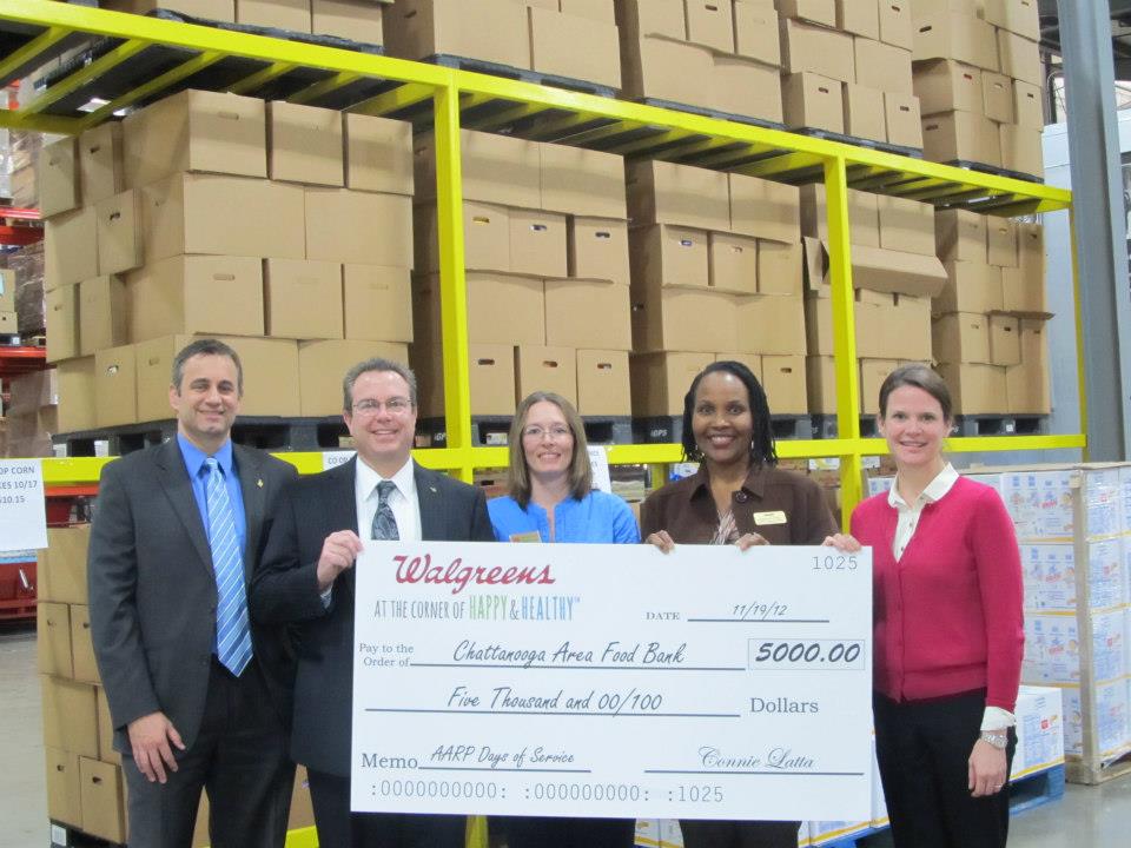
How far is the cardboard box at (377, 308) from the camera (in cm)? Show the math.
Endpoints: (377, 266), (377, 341)
Real size ≈ 30.4 cm
Size in the image = 341 - 266 = 75 px
Focal length ≈ 1220 px
Distance from the camera = focal length × real size / size in the image = 1220 × 30.4 / 75 = 494.5 cm
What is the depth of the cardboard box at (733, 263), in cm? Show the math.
Endpoints: (732, 234), (732, 292)
Real size ≈ 29.9 cm
Size in the image = 292 - 234 = 58 px
Distance from the camera = focal length × real size / size in the image = 1220 × 29.9 / 58 = 628.9 cm
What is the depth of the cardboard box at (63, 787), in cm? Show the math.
Endpoints: (61, 749), (64, 824)
Real size ≈ 30.3 cm
Size in the image = √((64 - 61)² + (824 - 749)²) = 75 px
Distance from the camera = focal length × real size / size in the image = 1220 × 30.3 / 75 = 492.9 cm
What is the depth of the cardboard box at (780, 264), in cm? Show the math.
Endpoints: (779, 242), (779, 295)
Real size ≈ 28.5 cm
Size in the image = 295 - 242 = 53 px
Distance from the camera = focal length × real size / size in the image = 1220 × 28.5 / 53 = 656.0 cm
